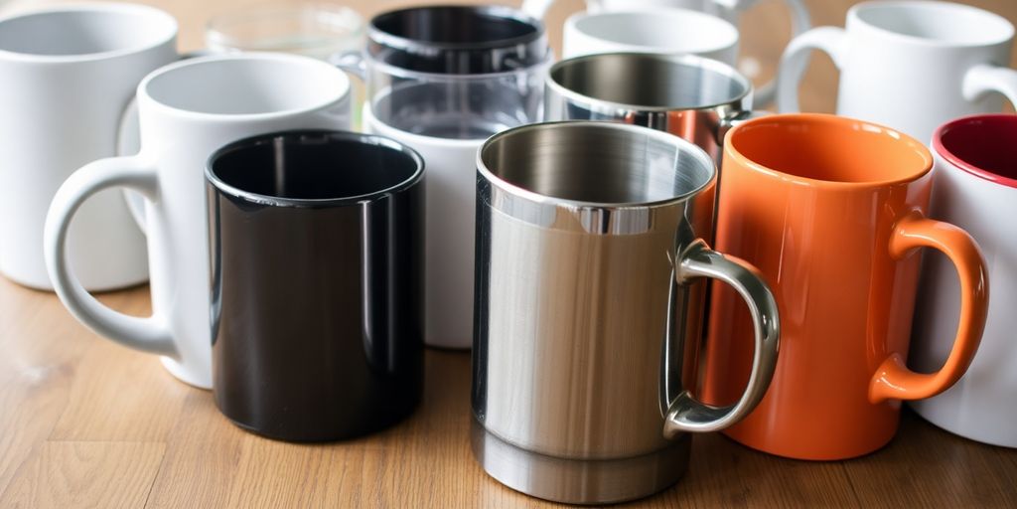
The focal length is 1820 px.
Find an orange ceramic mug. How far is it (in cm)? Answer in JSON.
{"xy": [832, 282], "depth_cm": 62.5}
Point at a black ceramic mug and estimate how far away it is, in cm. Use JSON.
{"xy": [315, 283], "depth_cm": 62.9}
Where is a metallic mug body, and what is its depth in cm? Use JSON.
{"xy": [598, 308], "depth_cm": 59.7}
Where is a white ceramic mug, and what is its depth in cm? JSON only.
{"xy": [178, 187], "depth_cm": 66.5}
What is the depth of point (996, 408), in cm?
66.0
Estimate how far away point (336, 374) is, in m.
0.64
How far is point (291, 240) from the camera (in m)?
0.62
